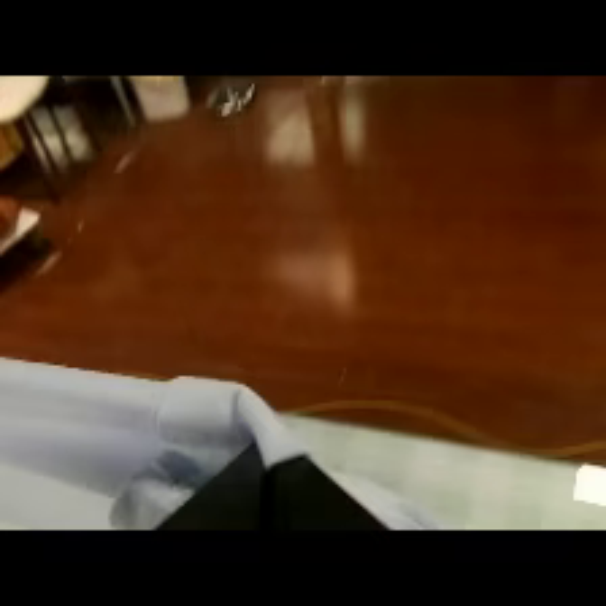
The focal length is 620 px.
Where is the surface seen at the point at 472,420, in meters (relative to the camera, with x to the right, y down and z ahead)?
(0.254, 0.102, 0.754)

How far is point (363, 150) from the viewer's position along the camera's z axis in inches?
46.55

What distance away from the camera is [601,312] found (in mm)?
821

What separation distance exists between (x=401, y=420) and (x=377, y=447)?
0.049 meters

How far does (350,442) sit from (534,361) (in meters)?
0.259

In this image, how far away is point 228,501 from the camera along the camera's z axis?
0.474 ft

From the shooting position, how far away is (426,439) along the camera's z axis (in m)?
0.750

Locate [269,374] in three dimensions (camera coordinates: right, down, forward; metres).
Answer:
(0.008, 0.053, 0.868)

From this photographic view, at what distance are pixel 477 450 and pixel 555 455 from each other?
8.4 centimetres

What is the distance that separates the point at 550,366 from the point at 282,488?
2.340ft

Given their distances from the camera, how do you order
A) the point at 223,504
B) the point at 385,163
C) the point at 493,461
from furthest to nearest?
1. the point at 385,163
2. the point at 493,461
3. the point at 223,504

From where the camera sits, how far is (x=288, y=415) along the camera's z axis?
81.6 centimetres

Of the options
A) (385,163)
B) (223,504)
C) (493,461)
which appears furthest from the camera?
(385,163)

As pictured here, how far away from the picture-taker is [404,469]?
2.399ft

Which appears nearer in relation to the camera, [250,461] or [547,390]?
[250,461]

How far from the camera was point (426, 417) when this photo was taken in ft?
2.524

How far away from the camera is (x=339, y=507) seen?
142 mm

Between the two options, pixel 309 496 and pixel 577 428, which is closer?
pixel 309 496

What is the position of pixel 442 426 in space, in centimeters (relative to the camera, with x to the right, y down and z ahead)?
(21.9, 10.9, 75.8)

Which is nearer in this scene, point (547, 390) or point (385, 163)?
point (547, 390)

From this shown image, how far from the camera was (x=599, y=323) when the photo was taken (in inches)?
31.93

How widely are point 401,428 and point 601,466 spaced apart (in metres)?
0.218
